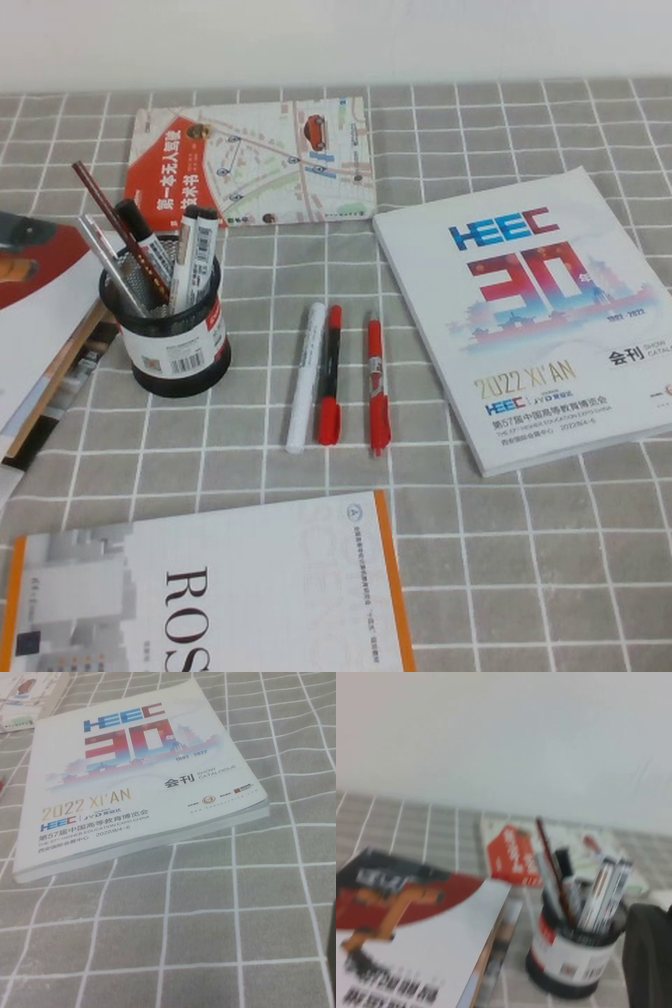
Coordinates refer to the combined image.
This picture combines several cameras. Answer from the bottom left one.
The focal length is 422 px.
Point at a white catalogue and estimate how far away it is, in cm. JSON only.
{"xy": [124, 770], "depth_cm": 39.2}
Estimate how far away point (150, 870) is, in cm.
31.3
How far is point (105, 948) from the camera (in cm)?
26.6
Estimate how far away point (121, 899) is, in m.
0.297
